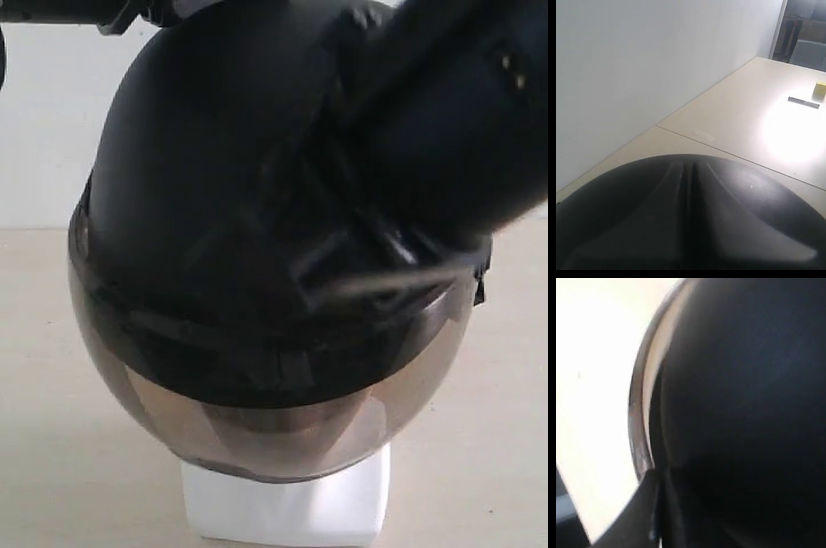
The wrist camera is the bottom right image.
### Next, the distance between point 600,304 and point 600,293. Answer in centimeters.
approximately 1.9 cm

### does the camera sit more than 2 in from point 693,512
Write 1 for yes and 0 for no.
1

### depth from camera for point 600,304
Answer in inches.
approximately 18.8 in

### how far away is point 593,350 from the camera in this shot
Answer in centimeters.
approximately 45.2 cm

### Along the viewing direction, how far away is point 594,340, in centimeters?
approximately 45.8 cm

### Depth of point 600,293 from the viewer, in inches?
approximately 19.1 in

